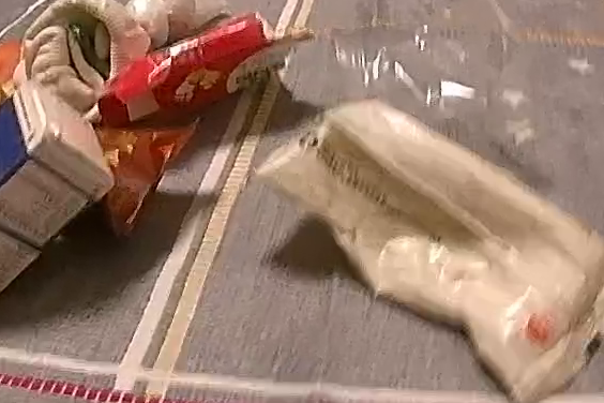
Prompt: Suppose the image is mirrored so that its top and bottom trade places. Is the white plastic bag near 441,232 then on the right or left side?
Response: right

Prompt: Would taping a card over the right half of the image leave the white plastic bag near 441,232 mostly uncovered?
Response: no

